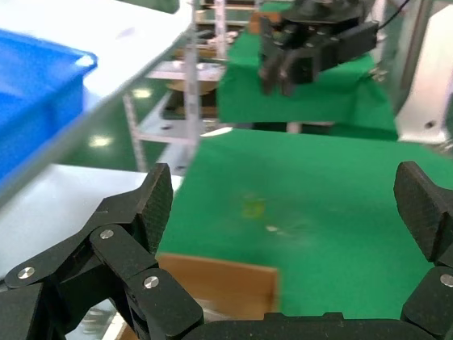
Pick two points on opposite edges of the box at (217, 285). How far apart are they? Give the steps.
Actual span ~ 6.9 cm
Edges: (214, 309), (221, 261)
Apparent span = sqrt((221 - 214)**2 + (309 - 261)**2) = 49 px
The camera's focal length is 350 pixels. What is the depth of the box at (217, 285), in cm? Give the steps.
Depth = focal length * actual span / apparent span = 350 * 6.9 / 49 = 49.3 cm
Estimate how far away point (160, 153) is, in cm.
218.3
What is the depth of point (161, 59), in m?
0.55
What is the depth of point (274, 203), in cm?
67.8
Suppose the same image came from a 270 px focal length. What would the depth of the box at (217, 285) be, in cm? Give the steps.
Depth = focal length * actual span / apparent span = 270 * 6.9 / 49 = 38.0 cm
